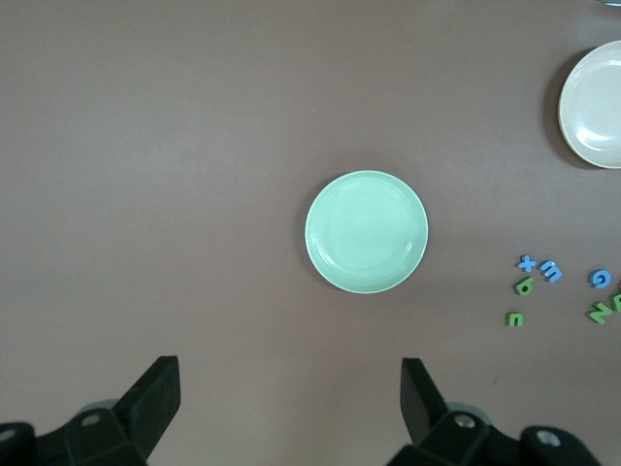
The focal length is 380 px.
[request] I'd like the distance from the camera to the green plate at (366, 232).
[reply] Approx. 0.629 m.
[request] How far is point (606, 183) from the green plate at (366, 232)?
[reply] Approx. 0.424 m.
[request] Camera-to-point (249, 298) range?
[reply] Approx. 0.640 m.
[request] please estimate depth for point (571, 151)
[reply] Approx. 0.630 m.
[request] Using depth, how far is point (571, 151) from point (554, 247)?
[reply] Approx. 0.163 m.
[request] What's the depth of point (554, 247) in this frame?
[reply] Approx. 0.649 m.
